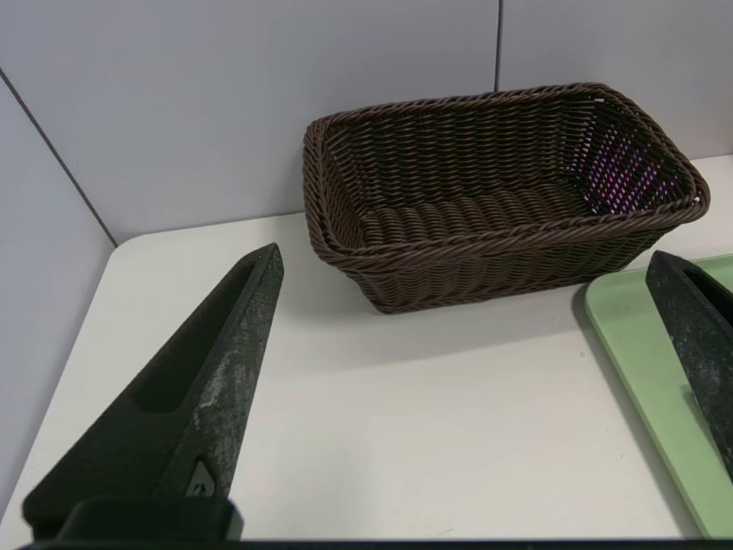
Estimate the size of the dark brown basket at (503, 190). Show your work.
Physical size ≈ 29.9 cm
Edges: (307, 220), (694, 167)
Size in pixels = √((694 − 307)² + (220 − 167)²) = 391 px
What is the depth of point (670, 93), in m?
0.501
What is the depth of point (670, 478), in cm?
31.3
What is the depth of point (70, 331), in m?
0.422
